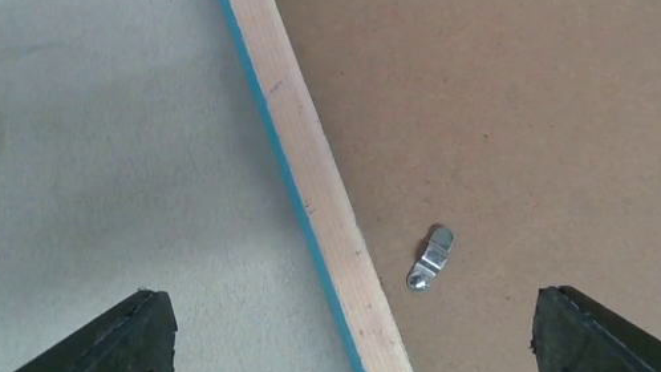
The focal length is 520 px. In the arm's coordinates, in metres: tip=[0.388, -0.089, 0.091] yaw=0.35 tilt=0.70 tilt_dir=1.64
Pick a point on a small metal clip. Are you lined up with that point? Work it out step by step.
Small metal clip: pixel (426, 269)
Spot straight below the gripper: (301, 288)
Offset right in the picture ~ 0.043 m
Offset up in the picture ~ 0.006 m
Picture right, in the arm's axes = (cos(yaw), sin(yaw)) = (cos(0.35), sin(0.35)) = (0.939, 0.343)
Picture up, in the arm's axes = (-sin(yaw), cos(yaw)) = (-0.343, 0.939)
Move = offset right * picture right + offset up * picture up = 0.043 * (0.939, 0.343) + 0.006 * (-0.343, 0.939) = (0.038, 0.020) m
New position = tip + move = (0.388, -0.089) + (0.038, 0.020) = (0.426, -0.069) m
Distance to move = sqrt(0.038**2 + 0.020**2) = 0.043 m
Lined up (within 0.02 m)? 0.043 >= 0.02, so no
